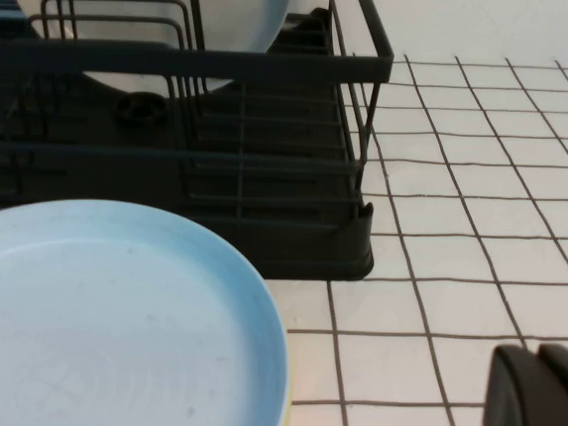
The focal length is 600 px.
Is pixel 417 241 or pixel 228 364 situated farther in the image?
pixel 417 241

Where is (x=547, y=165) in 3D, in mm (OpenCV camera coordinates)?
(213, -38, 488)

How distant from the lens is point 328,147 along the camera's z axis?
0.469 meters

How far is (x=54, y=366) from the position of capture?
0.278m

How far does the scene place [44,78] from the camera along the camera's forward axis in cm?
51.0

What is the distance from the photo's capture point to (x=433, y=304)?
1.192 feet

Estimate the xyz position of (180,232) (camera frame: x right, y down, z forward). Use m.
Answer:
(-0.054, 0.010, 0.316)

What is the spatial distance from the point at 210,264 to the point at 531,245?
23.0 cm

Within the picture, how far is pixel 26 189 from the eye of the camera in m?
0.405

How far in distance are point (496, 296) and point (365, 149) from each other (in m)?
0.123

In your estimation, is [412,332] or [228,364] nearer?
[228,364]

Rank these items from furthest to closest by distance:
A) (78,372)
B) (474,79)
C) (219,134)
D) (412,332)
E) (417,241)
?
(474,79) > (219,134) > (417,241) > (412,332) > (78,372)

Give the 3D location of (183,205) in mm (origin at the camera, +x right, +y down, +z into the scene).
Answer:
(-67, -5, 403)

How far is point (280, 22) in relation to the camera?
0.446 m

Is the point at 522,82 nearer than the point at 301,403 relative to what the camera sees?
No

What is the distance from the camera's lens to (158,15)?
1.539ft

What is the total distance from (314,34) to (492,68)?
183 mm

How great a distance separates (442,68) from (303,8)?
0.152 m

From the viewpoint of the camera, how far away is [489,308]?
14.36 inches

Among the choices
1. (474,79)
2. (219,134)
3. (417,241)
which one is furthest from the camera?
(474,79)

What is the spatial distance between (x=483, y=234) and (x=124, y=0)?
313mm

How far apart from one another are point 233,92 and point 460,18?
10.03 inches

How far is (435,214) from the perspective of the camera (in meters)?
0.428
